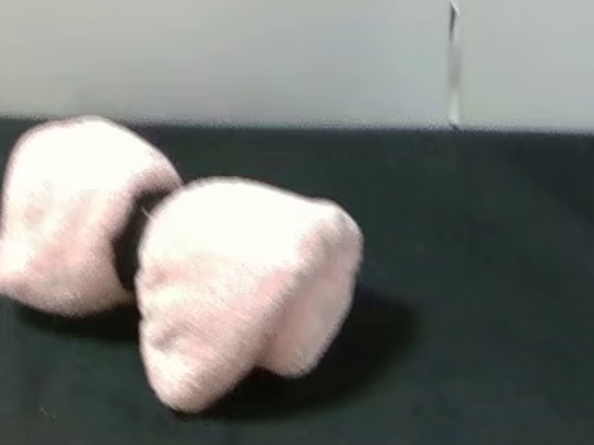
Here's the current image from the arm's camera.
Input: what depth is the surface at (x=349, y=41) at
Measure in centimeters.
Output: 69.5 centimeters
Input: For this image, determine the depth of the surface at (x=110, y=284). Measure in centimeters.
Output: 57.3 centimeters
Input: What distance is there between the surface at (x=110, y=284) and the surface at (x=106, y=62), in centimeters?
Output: 20.7 centimeters
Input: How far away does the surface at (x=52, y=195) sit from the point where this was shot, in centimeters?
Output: 56.9 centimeters
